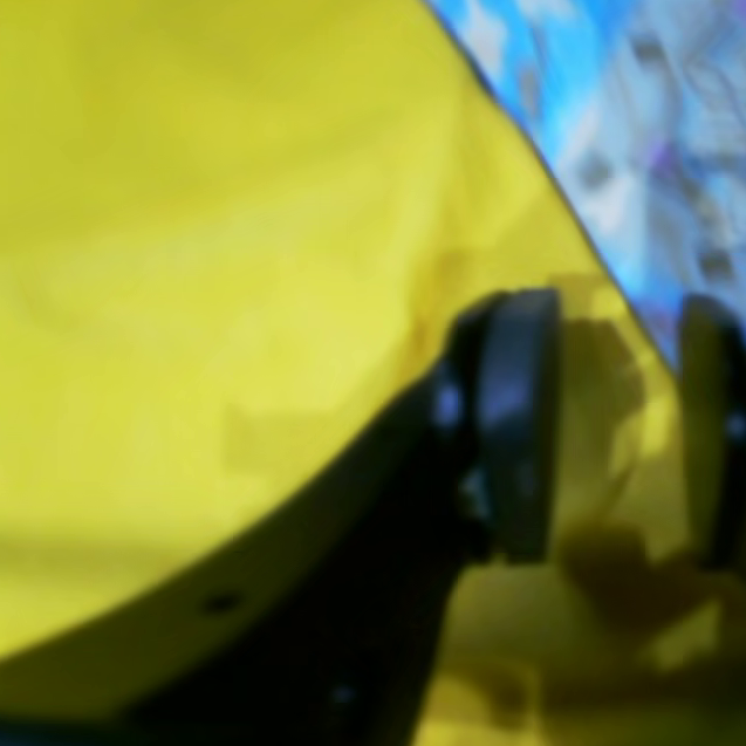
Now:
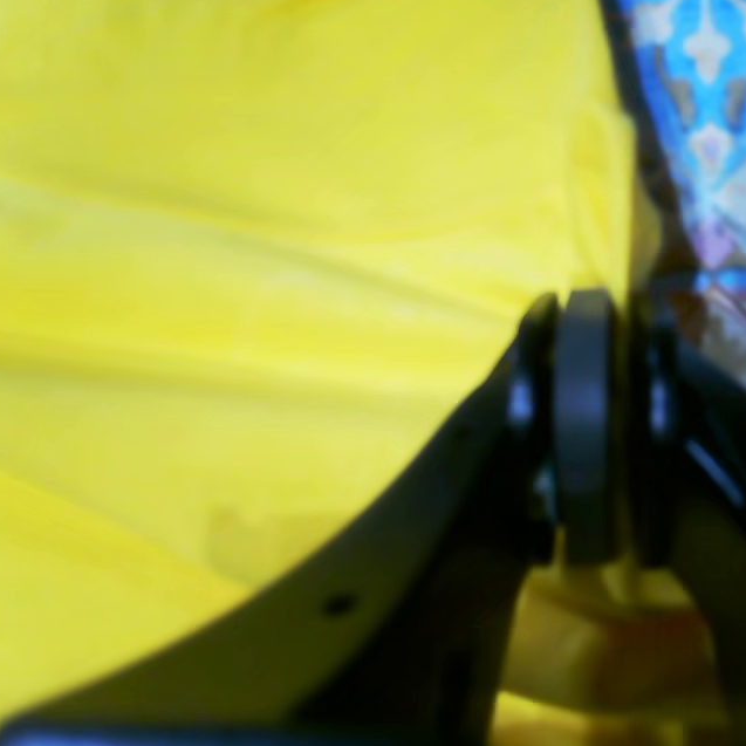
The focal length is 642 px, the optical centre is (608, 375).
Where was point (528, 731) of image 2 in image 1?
out of view
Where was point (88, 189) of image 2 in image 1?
out of view
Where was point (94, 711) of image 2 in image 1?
on the gripper
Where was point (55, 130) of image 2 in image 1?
out of view
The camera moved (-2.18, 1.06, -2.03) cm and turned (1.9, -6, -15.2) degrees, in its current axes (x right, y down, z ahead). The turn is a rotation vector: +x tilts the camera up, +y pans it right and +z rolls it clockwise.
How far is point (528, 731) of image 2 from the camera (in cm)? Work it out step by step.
In image 1: out of view, so can't triangulate
Estimated depth ≈ 12.9 cm
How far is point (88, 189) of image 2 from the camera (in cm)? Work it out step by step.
In image 1: out of view, so can't triangulate
Estimated depth ≈ 15.2 cm
